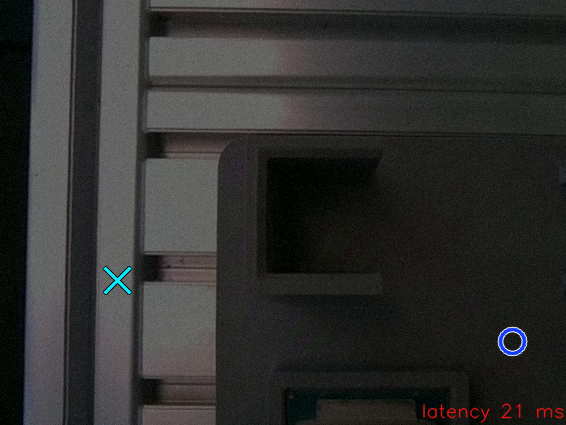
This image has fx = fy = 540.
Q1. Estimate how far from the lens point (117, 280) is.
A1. 17.8 centimetres.

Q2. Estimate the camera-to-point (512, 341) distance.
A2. 16.0 centimetres.

